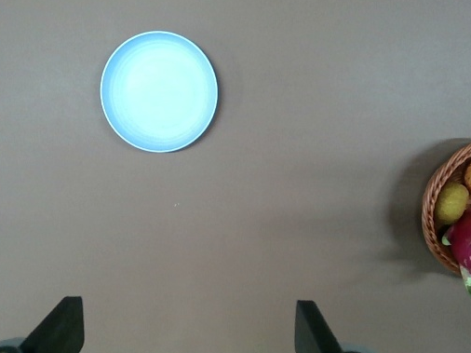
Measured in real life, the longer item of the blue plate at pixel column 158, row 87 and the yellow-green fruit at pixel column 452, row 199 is the blue plate.
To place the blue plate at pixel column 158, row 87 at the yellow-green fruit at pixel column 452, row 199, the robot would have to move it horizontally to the right in the image.
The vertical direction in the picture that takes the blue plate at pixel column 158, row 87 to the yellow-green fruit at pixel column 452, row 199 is down.
